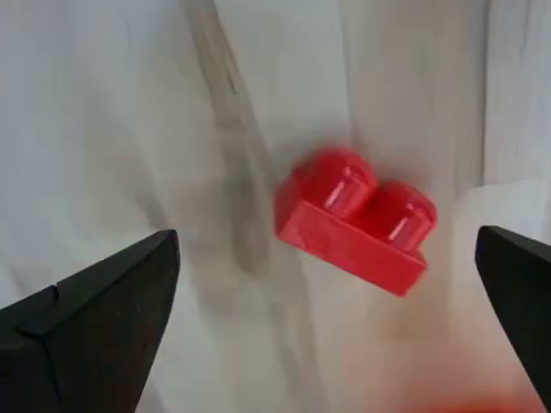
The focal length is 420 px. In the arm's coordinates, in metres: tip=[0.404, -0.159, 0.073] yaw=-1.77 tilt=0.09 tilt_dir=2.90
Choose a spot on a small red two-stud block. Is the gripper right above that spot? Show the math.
Small red two-stud block: at (355, 219)
Going straight down, the gripper lands at: (327, 162)
Offset right in the image: about 0.011 m
Offset up in the image: about -0.019 m
Image right, in the arm's axes = (cos(yaw), sin(yaw)) = (cos(-1.77), sin(-1.77)) = (-0.198, -0.980)
Image up, in the arm's axes = (-sin(yaw), cos(yaw)) = (0.980, -0.198)
Move = offset right * image right + offset up * image up = 0.011 * (-0.198, -0.980) + (-0.019) * (0.980, -0.198) = (-0.021, -0.007) m
Goal = tip + move = (0.404, -0.159) + (-0.021, -0.007) = (0.383, -0.166) m
Length of the move = sqrt((-0.021)^2 + (-0.007)^2) = 0.022 m
Lined up (within 0.02 m)? 0.022 >= 0.02, so no
